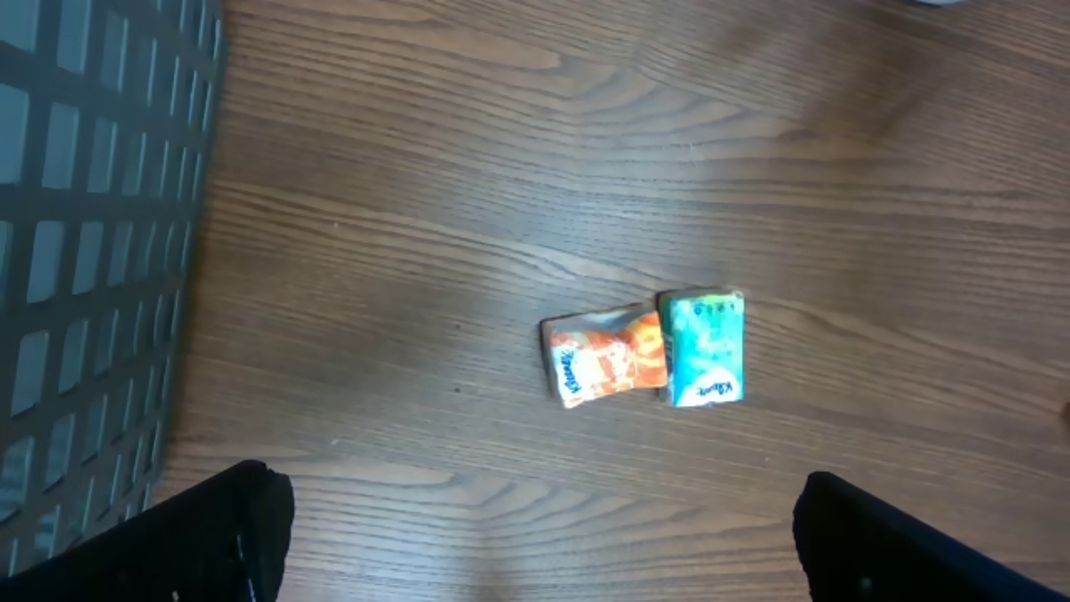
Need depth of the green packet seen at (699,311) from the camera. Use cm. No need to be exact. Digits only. 35
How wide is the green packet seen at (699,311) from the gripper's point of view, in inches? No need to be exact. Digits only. 2
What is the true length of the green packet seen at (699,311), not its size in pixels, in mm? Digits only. 76
